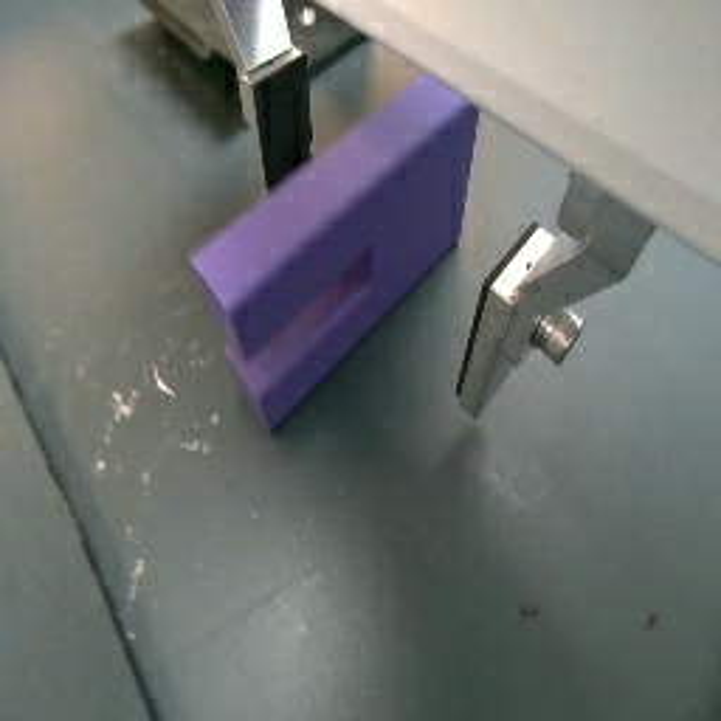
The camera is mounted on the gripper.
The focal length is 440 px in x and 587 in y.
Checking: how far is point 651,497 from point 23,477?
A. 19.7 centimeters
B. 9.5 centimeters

A

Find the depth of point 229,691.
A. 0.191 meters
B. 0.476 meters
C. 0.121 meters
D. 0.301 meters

C

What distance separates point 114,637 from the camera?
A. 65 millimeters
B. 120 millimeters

B

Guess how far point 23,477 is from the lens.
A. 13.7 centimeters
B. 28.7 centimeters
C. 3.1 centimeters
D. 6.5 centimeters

A

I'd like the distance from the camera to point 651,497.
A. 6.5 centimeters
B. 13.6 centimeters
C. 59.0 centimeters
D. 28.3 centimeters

B

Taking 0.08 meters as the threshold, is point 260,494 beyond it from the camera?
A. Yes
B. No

A

